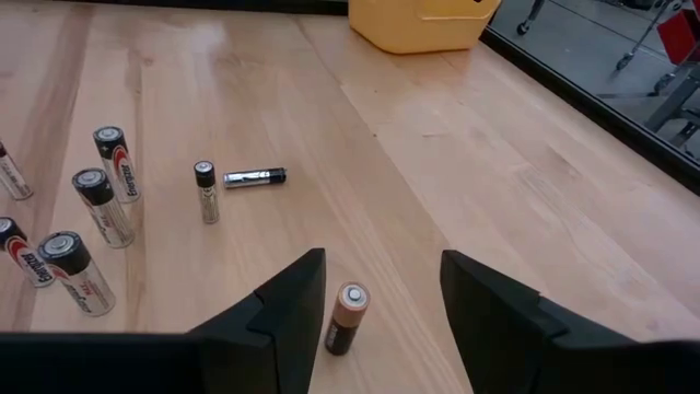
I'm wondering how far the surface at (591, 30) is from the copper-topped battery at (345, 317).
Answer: ~500 centimetres
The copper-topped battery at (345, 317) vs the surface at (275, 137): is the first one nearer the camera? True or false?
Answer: True
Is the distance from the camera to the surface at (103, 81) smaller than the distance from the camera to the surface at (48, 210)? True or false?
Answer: False
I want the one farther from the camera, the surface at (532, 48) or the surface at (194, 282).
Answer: The surface at (532, 48)
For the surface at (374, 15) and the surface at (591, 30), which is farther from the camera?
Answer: The surface at (591, 30)
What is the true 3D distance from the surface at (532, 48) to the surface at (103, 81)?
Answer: ~371 centimetres
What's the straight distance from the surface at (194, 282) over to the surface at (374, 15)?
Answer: ~39 centimetres
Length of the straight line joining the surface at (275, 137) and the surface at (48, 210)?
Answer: ~16 centimetres
